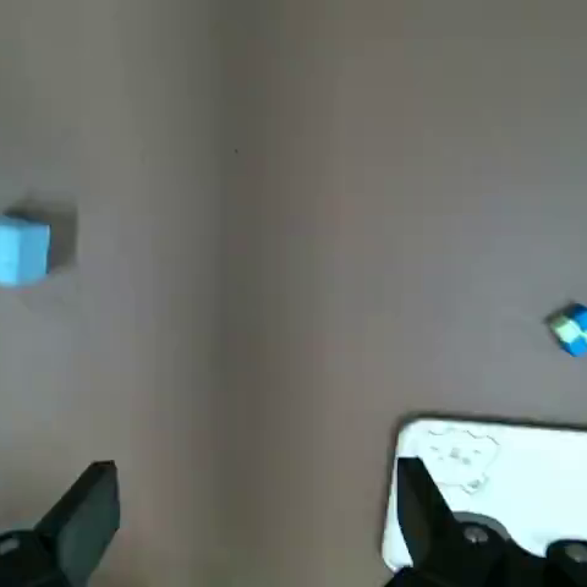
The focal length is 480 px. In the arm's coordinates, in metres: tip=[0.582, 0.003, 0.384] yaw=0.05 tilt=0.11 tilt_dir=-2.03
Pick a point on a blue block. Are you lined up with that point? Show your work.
Blue block: at (5, 250)
Where the gripper would land: (299, 273)
Error right in the image: about -0.290 m
Error up in the image: about 0.034 m
Image right, in the arm's axes = (cos(yaw), sin(yaw)) = (cos(0.05), sin(0.05)) = (0.999, 0.050)
Image up, in the arm's axes = (-sin(yaw), cos(yaw)) = (-0.050, 0.999)
Move = error right * image right + error up * image up = -0.290 * (0.999, 0.050) + 0.034 * (-0.050, 0.999) = (-0.291, 0.019) m
Goal = tip + move = (0.582, 0.003) + (-0.291, 0.019) = (0.291, 0.022) m
Length of the move = sqrt((-0.291)^2 + 0.019^2) = 0.292 m
Lined up (within 0.02 m)? 0.292 >= 0.02, so no
